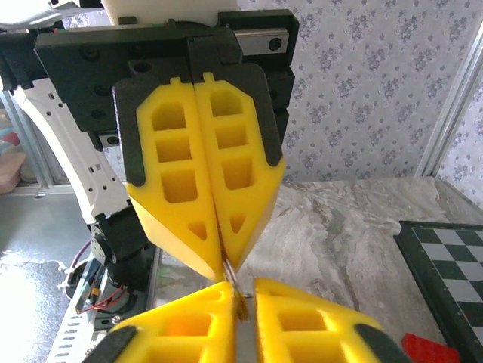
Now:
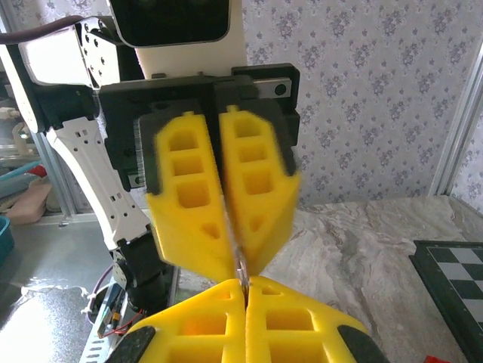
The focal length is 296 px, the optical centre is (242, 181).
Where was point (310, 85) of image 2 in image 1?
[304, 57]
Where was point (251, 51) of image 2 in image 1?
hidden
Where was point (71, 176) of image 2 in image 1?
[47, 145]
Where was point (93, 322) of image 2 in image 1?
[70, 297]
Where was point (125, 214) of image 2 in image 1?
[105, 187]
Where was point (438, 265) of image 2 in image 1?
[422, 245]
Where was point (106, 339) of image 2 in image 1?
[85, 314]
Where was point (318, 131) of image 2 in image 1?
[309, 106]
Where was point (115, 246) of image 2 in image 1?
[94, 221]
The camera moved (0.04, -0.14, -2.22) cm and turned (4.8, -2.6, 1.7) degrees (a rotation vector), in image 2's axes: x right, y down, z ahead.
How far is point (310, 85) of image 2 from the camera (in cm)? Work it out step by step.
Same point in image 1: (304, 57)
Lens distortion: small
Corrected for the turn = (304, 57) rotated by (-4.8, 2.6, -1.7) degrees = (313, 82)
Shift in x = 313 - 310 = 3 px, too small to triangulate
Depth ~ 68.2 cm
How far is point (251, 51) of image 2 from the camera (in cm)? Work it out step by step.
Same point in image 1: hidden, so can't triangulate
Depth ~ 63.5 cm
